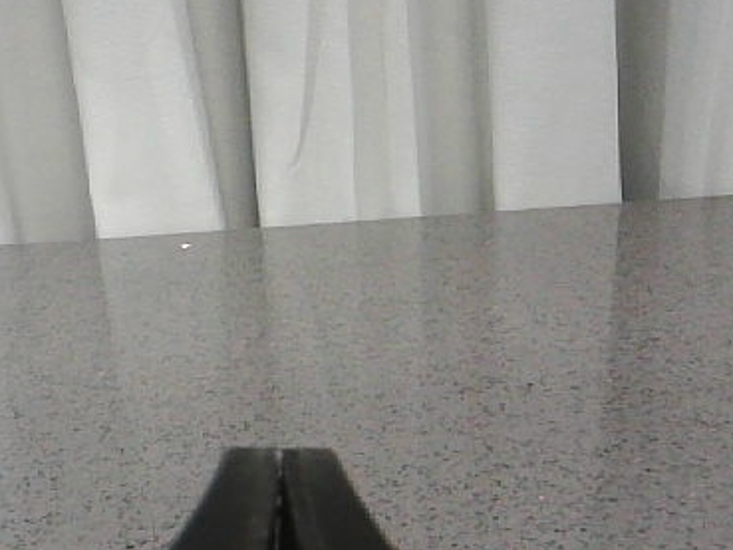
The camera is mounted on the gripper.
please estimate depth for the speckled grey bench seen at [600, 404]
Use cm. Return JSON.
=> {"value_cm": 44.9}
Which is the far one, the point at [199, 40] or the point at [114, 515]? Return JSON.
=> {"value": "point at [199, 40]"}
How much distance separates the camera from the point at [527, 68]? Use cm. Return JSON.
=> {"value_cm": 73.1}
